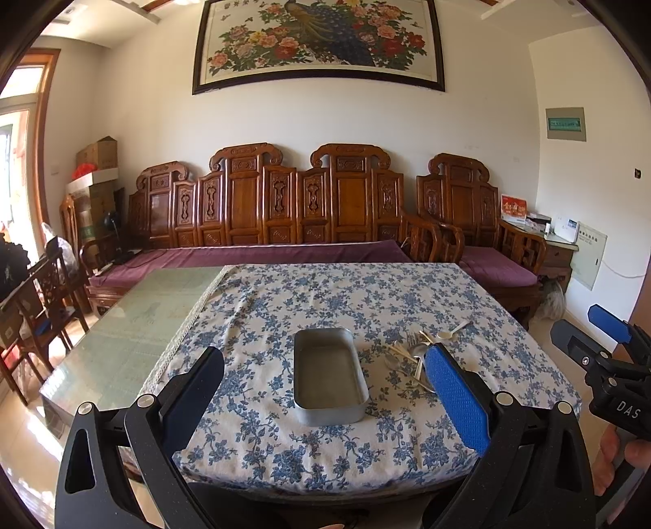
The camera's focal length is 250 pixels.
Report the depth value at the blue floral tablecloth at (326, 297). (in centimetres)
75.7 centimetres
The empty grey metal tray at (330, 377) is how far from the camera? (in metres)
0.471 metres
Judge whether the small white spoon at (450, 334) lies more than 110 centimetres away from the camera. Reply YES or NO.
NO
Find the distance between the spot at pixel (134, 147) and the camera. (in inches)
54.8 inches
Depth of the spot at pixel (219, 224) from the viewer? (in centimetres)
157.7 centimetres
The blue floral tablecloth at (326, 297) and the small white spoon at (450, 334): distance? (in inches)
14.9 inches
